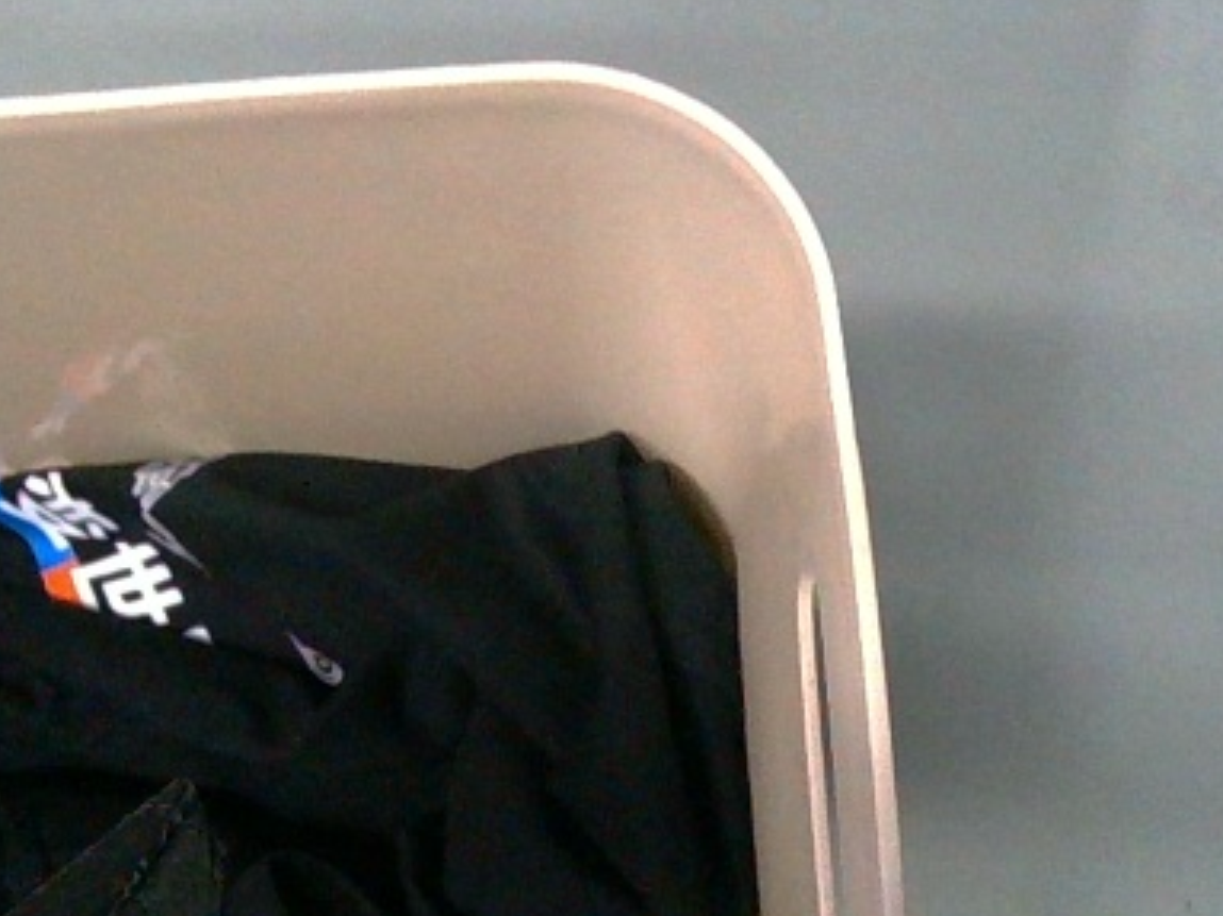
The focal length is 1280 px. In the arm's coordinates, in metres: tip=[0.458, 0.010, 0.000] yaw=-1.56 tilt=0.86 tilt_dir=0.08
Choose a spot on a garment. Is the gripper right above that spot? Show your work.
Garment: pixel (375, 758)
Spot straight below the gripper: (692, 910)
Gap right in the image ~ -0.094 m
Gap up in the image ~ 0.043 m
Image right, in the arm's axes = (cos(yaw), sin(yaw)) = (cos(-1.56), sin(-1.56)) = (0.011, -1.000)
Image up, in the arm's axes = (-sin(yaw), cos(yaw)) = (1.000, 0.011)
Move = gap right * image right + gap up * image up = -0.094 * (0.011, -1.000) + 0.043 * (1.000, 0.011) = (0.042, 0.094) m
New position = tip + move = (0.458, 0.010) + (0.042, 0.094) = (0.500, 0.104) m
Distance to move = sqrt(0.042**2 + 0.094**2) = 0.103 m
Lined up (within 0.02 m)? 0.103 >= 0.02, so no
